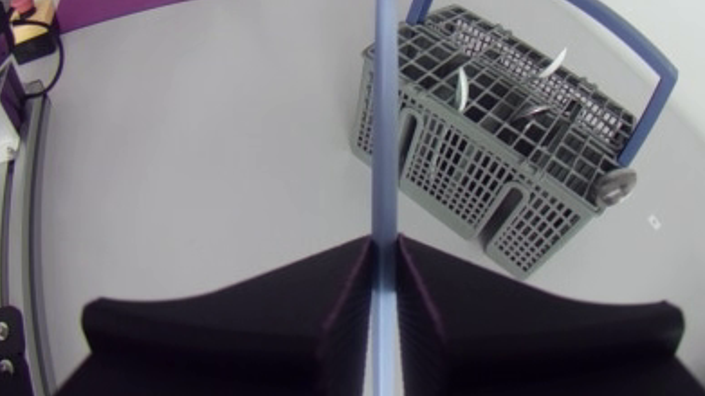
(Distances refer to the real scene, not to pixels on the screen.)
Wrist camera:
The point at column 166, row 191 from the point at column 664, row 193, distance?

58.5 cm

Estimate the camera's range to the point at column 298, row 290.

7.1 cm

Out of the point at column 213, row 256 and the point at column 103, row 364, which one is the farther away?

The point at column 213, row 256

